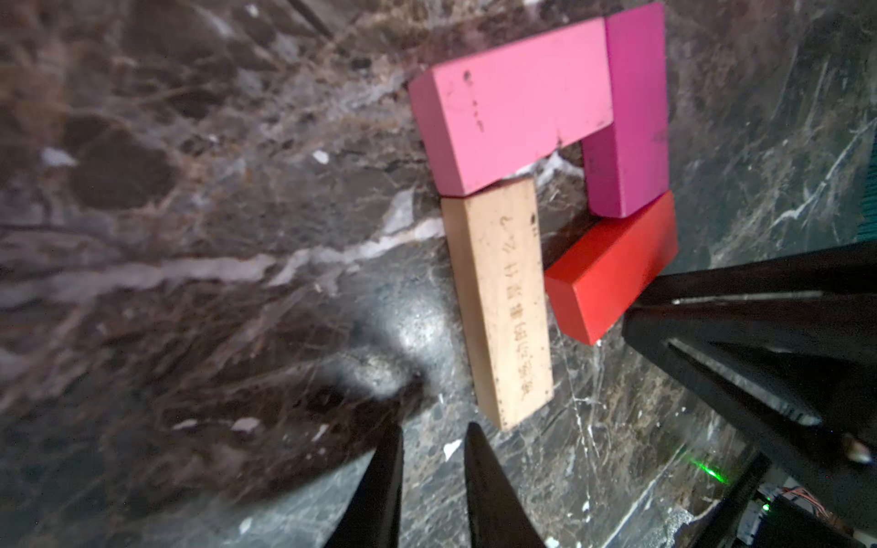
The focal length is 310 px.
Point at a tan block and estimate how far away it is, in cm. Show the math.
Location: (504, 304)
Edge pixels: (486, 190), (527, 416)
Size in the image = sqrt((527 - 486)^2 + (416 - 190)^2) = 230 px
True size ≈ 7.5 cm
Depth = focal length * true size / size in the image = 310 * 7.5 / 230 = 10.1 cm
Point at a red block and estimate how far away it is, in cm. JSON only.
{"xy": [612, 270], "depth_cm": 11.3}
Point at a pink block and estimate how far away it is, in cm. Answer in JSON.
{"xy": [517, 99], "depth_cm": 8.1}
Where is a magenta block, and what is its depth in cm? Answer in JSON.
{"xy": [631, 119], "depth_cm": 10.4}
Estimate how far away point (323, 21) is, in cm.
7.1
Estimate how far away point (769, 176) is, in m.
0.196
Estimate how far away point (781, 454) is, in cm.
10.2
